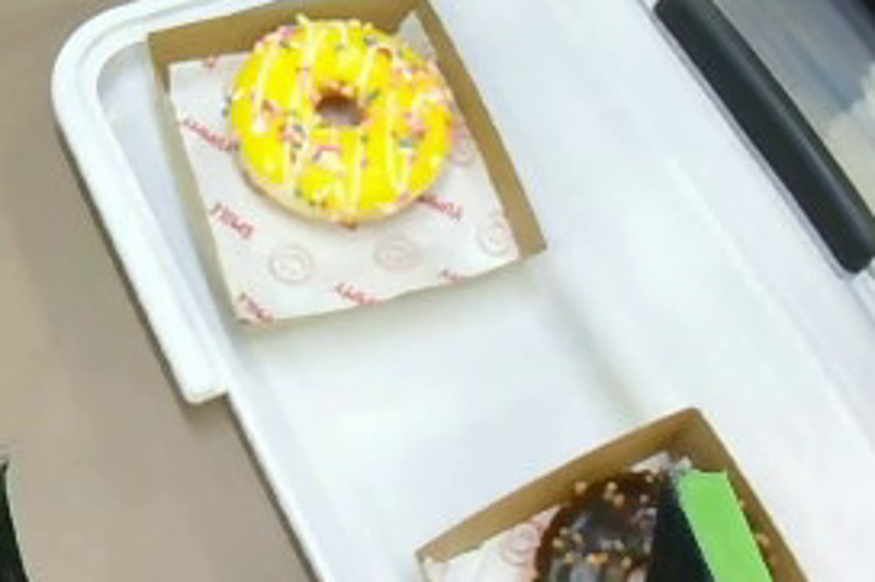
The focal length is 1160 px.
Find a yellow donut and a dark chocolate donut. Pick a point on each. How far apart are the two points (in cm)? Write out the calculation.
Yellow donut: at (342, 117), depth ≈ 48.0 cm
Dark chocolate donut: at (599, 538), depth ≈ 38.6 cm
Offset in the image plane ≈ 17.5 cm
Depth offset = 48.0 - 38.6 = 9.4 cm
Straight-line distance = √(offset in the image plane² + depth offset²) = √(17.5² + 9.4²) = 19.9 cm
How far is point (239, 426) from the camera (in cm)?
43.4
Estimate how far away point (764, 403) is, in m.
0.459
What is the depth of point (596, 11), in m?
0.562
